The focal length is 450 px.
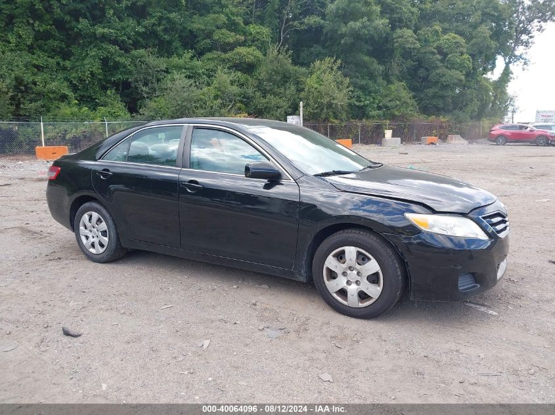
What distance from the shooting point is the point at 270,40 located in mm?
40938

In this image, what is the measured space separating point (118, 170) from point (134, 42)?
1198 inches

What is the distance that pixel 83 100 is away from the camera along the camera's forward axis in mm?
28797

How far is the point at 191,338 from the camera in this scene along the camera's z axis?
3469 mm

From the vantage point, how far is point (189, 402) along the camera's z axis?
2.69 meters

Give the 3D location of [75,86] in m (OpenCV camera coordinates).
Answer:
(-12.66, -7.56, 28.33)

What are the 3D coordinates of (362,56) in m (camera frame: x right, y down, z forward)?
(8.01, -14.17, 42.44)

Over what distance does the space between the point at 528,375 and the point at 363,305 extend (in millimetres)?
1236

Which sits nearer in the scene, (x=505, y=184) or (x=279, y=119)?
(x=505, y=184)

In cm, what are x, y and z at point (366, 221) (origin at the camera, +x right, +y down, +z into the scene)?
(72, 12, 365)

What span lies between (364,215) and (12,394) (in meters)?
2.72

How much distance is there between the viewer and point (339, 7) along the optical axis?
135 feet

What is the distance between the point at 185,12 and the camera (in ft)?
116

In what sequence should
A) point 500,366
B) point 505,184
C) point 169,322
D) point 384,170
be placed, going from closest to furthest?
point 500,366 → point 169,322 → point 384,170 → point 505,184

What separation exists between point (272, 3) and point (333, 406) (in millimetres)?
44056

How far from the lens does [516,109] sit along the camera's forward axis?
59.9 metres

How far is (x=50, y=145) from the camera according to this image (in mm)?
19531

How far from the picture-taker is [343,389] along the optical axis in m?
2.83

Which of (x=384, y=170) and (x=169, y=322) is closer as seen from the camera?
(x=169, y=322)

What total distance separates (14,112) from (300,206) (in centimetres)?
2366

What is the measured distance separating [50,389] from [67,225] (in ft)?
9.72

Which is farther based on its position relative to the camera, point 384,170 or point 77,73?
point 77,73

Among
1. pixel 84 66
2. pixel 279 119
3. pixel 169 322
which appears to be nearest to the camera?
pixel 169 322
